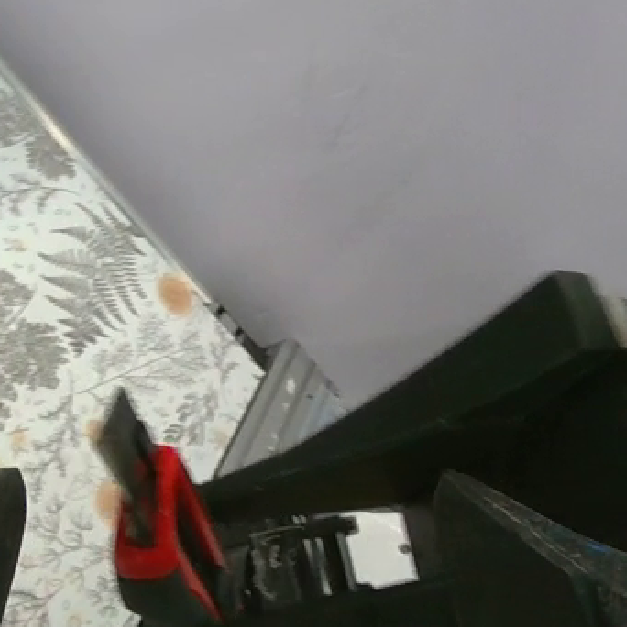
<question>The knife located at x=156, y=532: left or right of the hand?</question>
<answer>Left.</answer>
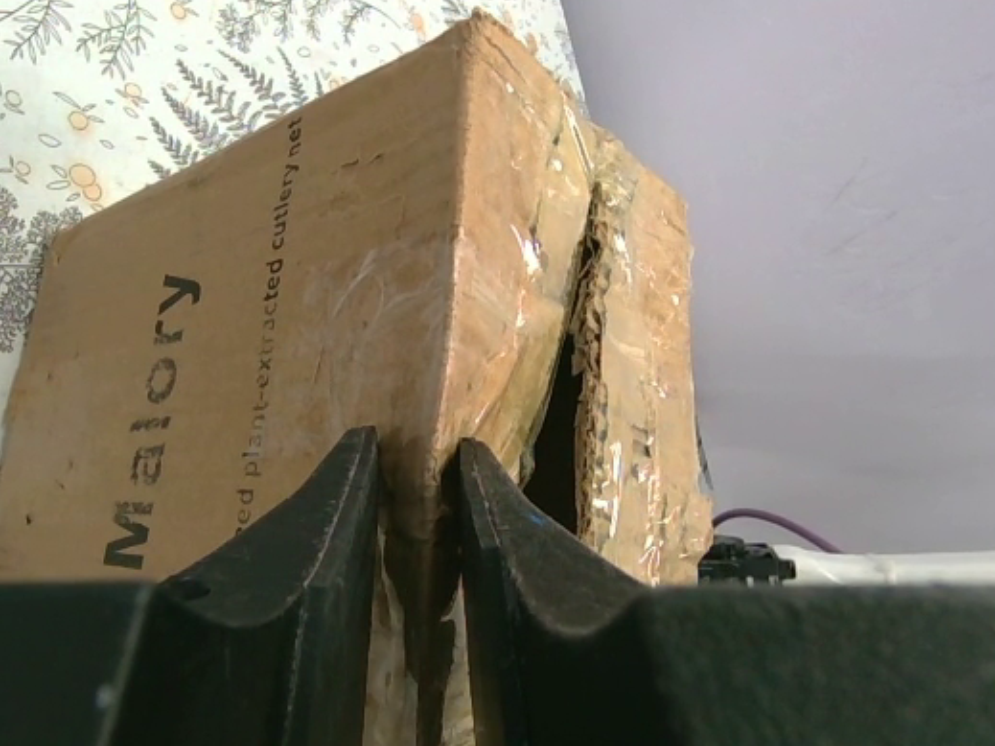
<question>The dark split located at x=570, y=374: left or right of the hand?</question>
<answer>Right.</answer>
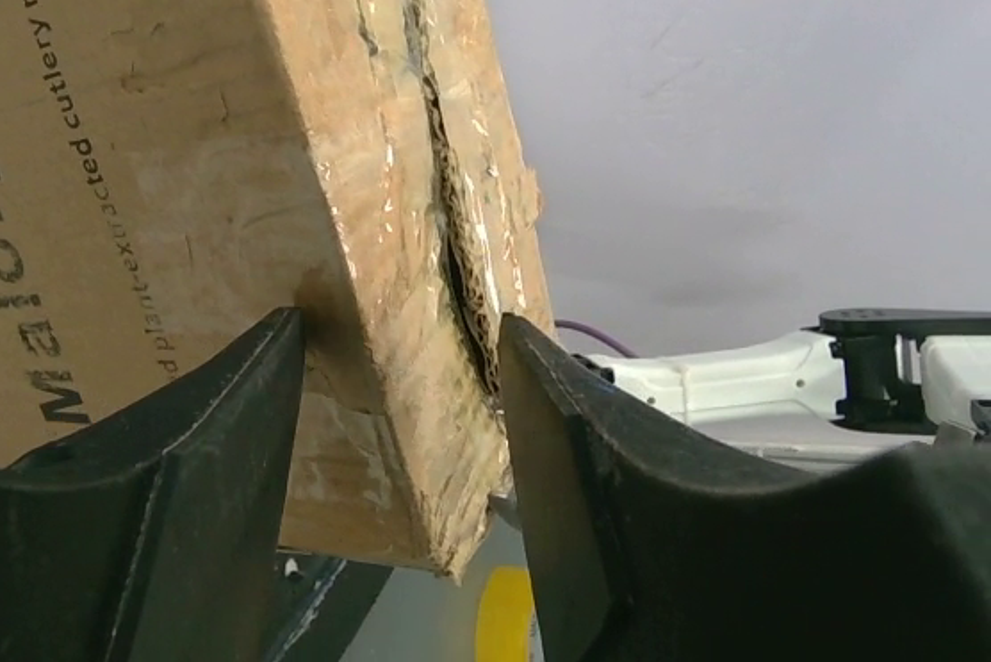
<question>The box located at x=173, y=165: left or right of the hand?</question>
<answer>Left.</answer>
